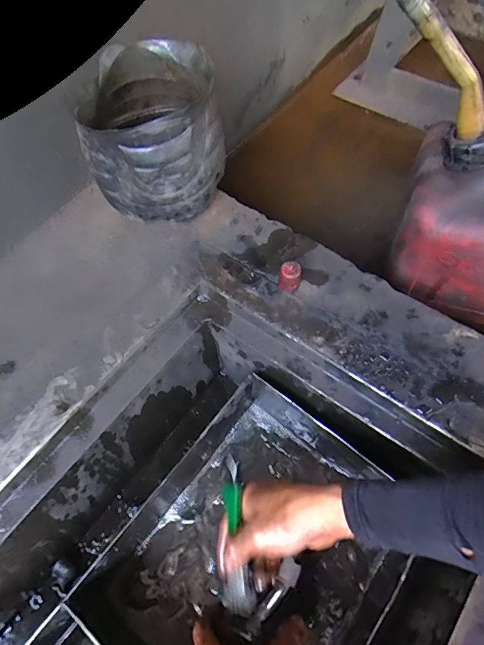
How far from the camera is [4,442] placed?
0.446 meters

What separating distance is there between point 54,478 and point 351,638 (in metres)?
0.403

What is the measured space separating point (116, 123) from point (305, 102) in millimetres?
493

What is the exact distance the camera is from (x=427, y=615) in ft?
1.433

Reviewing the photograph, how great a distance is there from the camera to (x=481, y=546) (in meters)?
0.310

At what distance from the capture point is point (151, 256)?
1.822ft

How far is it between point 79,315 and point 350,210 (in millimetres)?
486

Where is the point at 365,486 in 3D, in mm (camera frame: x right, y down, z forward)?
(108, 143, 368)

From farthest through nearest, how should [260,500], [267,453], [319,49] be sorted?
[319,49]
[267,453]
[260,500]

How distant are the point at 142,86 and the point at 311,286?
34.5cm

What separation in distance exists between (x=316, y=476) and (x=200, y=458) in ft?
0.557

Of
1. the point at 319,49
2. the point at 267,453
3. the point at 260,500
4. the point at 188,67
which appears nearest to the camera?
the point at 260,500

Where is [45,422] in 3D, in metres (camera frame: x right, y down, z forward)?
(-0.211, 0.107, 0.454)

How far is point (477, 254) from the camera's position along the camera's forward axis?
493 millimetres

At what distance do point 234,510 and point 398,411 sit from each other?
20.4 centimetres

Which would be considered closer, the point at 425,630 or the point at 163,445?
the point at 425,630

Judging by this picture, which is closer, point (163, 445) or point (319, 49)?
point (163, 445)

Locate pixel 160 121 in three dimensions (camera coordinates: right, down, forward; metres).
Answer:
(-0.085, -0.209, 0.439)

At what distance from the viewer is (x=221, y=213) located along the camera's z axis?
58.4 cm

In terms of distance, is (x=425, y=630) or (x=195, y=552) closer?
(x=425, y=630)

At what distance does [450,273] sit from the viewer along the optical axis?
1.765 feet

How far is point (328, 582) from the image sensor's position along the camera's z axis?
53.6 centimetres

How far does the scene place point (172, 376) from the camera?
54.9 cm
